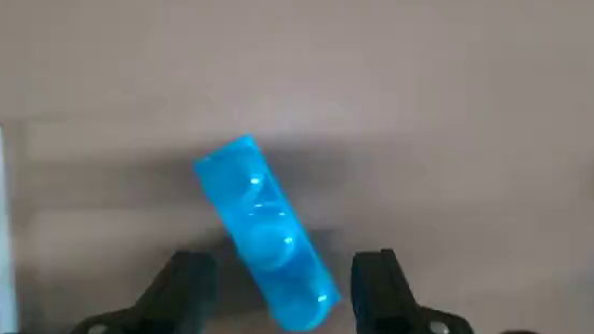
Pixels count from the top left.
From one end to the other, the blue block at (x=266, y=234) is roughly 0.093 m.
The breadth of the blue block at (x=266, y=234) is about 0.032 m.
